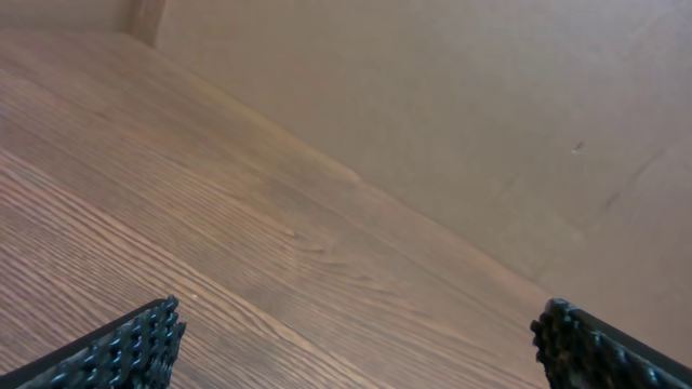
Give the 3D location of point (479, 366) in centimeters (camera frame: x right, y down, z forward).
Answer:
(14.2, 18.4, 37.3)

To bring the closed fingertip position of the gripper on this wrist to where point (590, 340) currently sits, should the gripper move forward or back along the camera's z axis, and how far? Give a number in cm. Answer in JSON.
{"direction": "back", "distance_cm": 2.2}

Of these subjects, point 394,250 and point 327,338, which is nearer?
point 327,338

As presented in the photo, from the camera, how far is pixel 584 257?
0.60 metres

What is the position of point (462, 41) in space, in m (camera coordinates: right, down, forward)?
(0.175, -0.233, 0.530)

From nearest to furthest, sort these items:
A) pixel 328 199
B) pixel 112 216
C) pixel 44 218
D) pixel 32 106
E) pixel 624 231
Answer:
1. pixel 44 218
2. pixel 112 216
3. pixel 32 106
4. pixel 328 199
5. pixel 624 231

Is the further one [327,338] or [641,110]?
[641,110]

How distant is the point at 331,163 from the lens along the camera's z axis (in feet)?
2.01

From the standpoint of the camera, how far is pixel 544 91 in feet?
1.74

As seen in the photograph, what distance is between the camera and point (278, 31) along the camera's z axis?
0.58 meters

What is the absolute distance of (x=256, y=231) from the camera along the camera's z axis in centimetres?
37.5

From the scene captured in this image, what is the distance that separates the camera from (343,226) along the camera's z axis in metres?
0.47

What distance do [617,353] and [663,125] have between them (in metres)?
0.62

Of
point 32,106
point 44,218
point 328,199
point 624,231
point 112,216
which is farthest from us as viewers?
point 624,231

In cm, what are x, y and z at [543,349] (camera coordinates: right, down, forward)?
(5.1, 4.0, 9.0)

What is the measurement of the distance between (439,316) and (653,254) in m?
0.43

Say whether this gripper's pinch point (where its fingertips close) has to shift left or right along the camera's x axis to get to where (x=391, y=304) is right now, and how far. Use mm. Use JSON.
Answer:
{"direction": "right", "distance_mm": 50}

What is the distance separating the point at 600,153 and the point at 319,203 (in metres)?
0.44

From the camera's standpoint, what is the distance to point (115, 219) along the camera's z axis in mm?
298

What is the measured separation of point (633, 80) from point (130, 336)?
65.6 centimetres

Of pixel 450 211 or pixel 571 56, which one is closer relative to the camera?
pixel 571 56

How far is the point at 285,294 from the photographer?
1.064 ft

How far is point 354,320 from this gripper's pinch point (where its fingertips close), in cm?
26.1

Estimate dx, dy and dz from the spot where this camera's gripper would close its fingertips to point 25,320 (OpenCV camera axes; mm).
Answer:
(-193, 42, 114)

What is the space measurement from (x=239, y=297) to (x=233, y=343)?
4.3cm

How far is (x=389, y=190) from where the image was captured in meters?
0.63
